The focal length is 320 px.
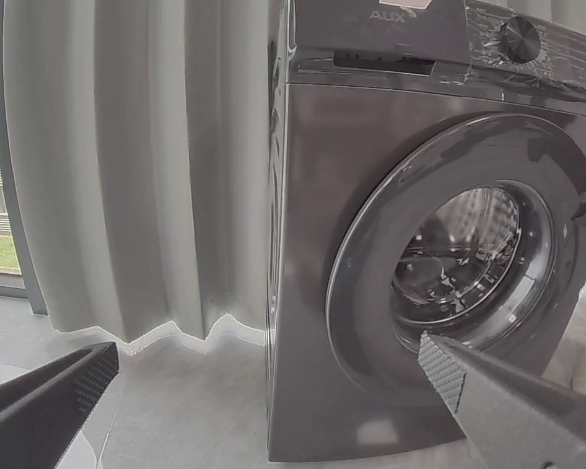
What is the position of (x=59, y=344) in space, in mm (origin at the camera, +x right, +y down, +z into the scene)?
(-696, 361, 825)

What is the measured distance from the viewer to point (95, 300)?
2.775 feet

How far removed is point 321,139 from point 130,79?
550mm

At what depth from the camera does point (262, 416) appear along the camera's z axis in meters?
0.725

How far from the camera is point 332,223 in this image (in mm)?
396

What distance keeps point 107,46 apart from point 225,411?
0.893 meters

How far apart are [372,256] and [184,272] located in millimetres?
605

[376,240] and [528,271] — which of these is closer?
[376,240]

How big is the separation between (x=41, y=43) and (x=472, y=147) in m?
0.905

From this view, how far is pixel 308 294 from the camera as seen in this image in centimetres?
43.3

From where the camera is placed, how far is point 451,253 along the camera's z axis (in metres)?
0.520

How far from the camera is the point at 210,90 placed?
2.223 feet

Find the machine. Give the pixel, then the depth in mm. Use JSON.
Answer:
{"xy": [360, 80], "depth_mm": 326}

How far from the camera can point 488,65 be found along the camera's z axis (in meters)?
0.322

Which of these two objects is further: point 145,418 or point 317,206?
point 145,418

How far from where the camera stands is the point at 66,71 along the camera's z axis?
0.584m

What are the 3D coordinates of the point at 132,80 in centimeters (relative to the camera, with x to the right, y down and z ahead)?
(-37.0, -34.9, 63.2)
